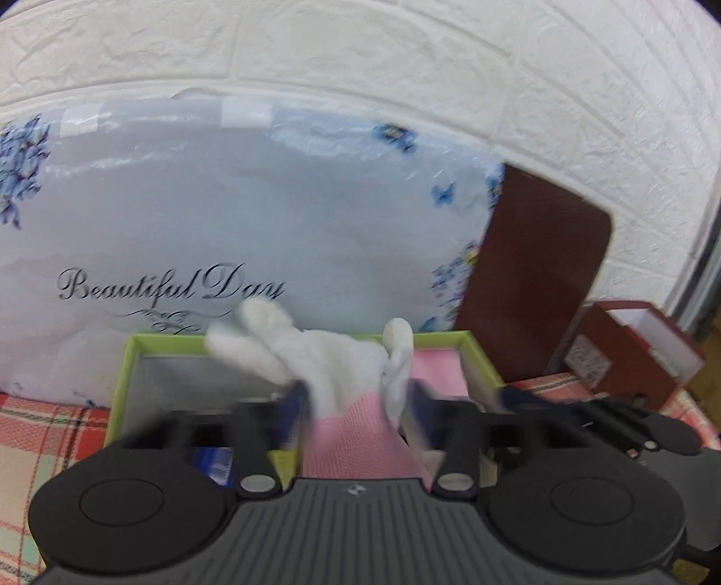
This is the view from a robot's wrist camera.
### what is distance of the spot at (201, 340) to the camera
I need it in mm. Number only.
223

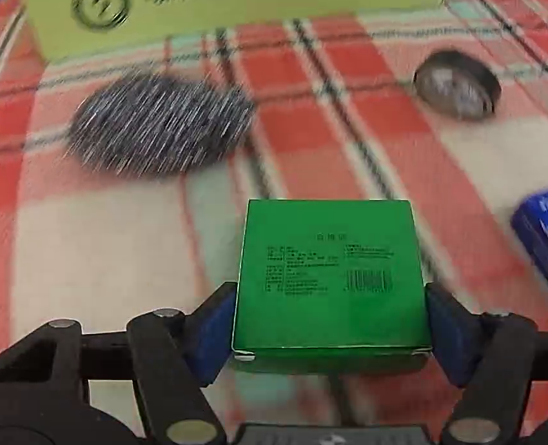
### what is distance of the spot at (5, 44) to the camera
I need it in mm. Number only.
286

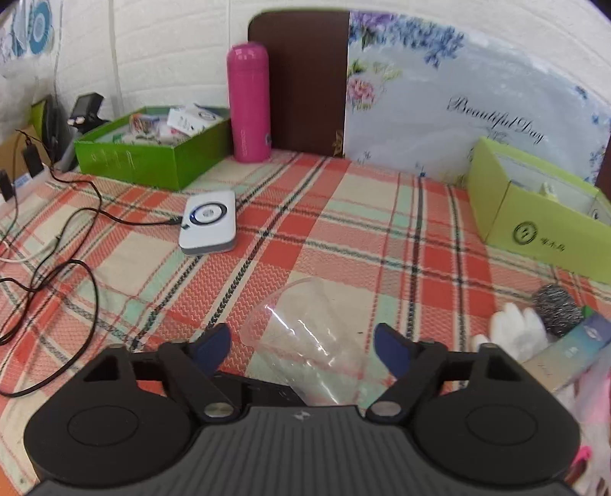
### what is distance of the spot at (283, 160) to the camera
I need it in mm. Number only.
444

